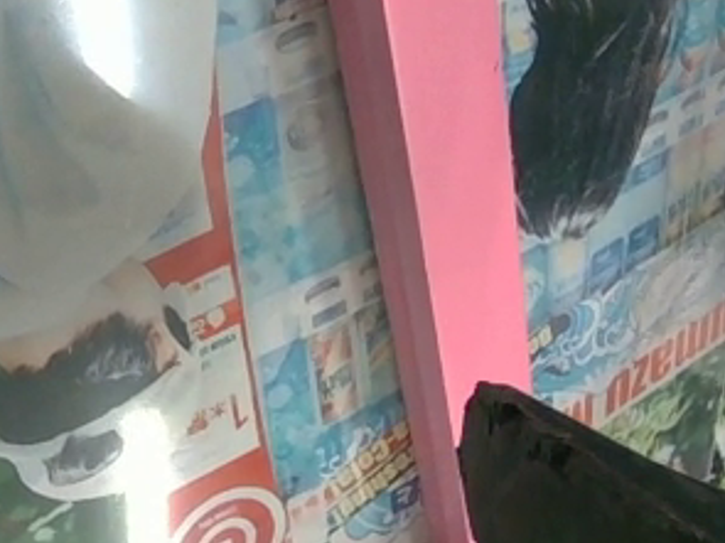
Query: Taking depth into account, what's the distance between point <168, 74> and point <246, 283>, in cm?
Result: The estimated distance from point <246, 283> to point <168, 74> is 4.3 centimeters.
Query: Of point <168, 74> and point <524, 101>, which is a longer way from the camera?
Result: Comparing how far point <168, 74> and point <524, 101> are from the camera, the farther is point <524, 101>.
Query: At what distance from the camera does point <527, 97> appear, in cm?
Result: Looking through the camera, point <527, 97> is about 20.5 centimeters away.
